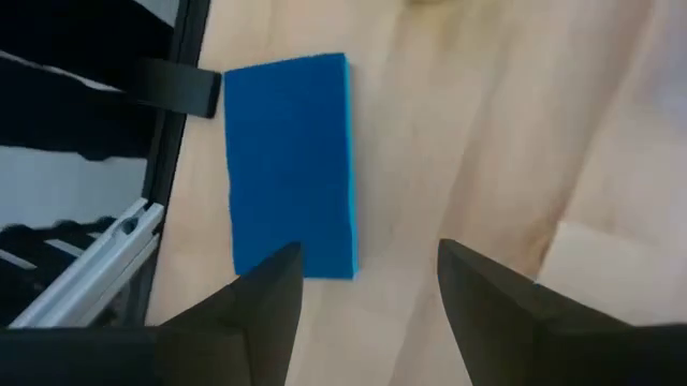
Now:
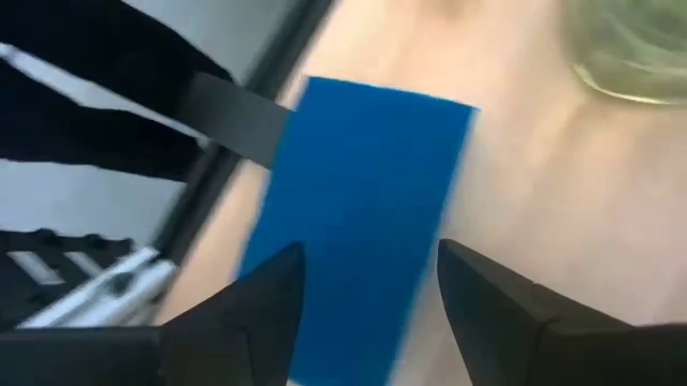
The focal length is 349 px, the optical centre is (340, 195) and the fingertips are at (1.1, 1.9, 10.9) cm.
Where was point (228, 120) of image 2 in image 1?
[166, 89]
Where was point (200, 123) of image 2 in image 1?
[147, 97]
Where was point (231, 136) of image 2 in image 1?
[172, 100]
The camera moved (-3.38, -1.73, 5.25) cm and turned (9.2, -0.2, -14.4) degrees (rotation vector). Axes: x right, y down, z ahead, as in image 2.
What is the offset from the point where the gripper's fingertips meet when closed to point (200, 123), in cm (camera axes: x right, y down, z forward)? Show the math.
Same point in image 1: (147, 97)
Lens distortion: small, but the parallax is too slight for a reliable depth
Depth ≈ 13.8 cm
Right of the camera = (x − centre x) × depth / focal length = (200 − 340) × 13.8 / 349 = -5.5 cm
Down from the camera = (y − centre y) × depth / focal length = (123 − 195) × 13.8 / 349 = -2.8 cm
From the fingertips = (right, down, depth) − fingertips = (-5.5, -2.8, 13.8) − (1.1, 1.9, 10.9) = (-6.6, -4.7, 2.9) cm
Is that point where the fingertips would close? no
